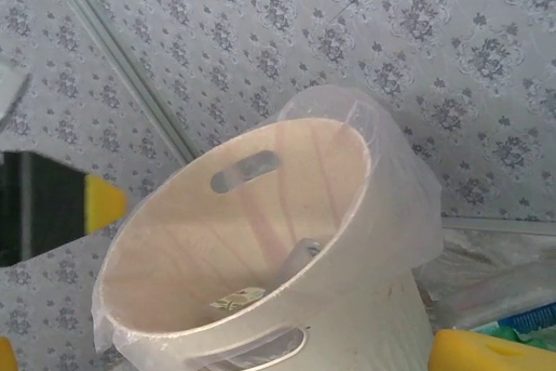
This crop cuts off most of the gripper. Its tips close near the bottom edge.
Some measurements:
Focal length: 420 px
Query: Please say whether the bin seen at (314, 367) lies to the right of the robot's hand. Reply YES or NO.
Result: YES
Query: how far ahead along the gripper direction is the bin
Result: The bin: 5.6 inches.
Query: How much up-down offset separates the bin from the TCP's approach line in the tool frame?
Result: Around 6.4 inches down, I think.
